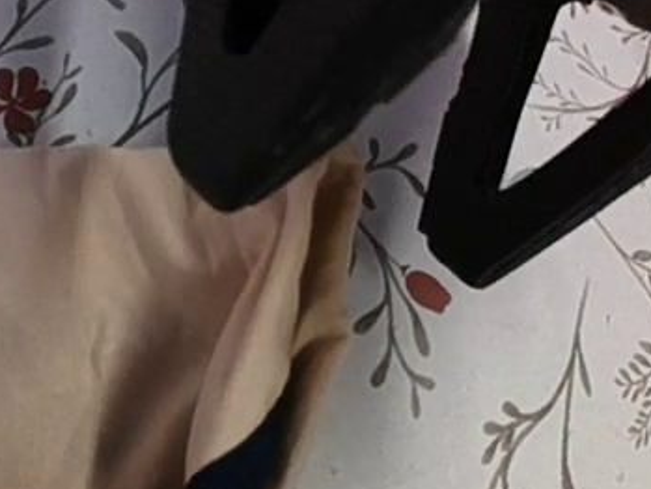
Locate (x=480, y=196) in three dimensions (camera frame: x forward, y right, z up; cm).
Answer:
(10.9, 2.7, 0.8)

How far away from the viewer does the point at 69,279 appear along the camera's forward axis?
9.9cm

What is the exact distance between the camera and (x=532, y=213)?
0.334 ft

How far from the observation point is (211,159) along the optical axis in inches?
2.41

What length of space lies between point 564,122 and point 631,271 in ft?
0.136

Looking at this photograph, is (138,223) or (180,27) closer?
(138,223)

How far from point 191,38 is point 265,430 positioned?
58mm

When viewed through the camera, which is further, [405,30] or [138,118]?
[138,118]

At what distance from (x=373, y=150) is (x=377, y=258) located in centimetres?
2.4

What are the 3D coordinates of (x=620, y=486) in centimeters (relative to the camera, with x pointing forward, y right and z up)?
(12.8, 6.8, -5.4)

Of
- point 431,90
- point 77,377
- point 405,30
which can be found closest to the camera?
point 405,30

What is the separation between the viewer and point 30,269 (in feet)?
0.319

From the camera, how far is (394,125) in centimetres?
13.8

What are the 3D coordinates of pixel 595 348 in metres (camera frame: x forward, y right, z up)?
(0.137, 0.063, -0.024)

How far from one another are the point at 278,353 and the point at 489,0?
0.251ft

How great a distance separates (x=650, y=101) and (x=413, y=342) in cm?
6.2

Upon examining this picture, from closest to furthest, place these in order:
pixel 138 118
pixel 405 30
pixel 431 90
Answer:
1. pixel 405 30
2. pixel 138 118
3. pixel 431 90

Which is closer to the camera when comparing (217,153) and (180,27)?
(217,153)

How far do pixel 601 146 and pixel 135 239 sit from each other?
0.257 feet

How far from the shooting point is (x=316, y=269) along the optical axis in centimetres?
10.8

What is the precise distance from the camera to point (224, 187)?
61 mm

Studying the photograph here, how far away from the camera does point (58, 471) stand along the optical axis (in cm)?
8.8

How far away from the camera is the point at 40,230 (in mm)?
100
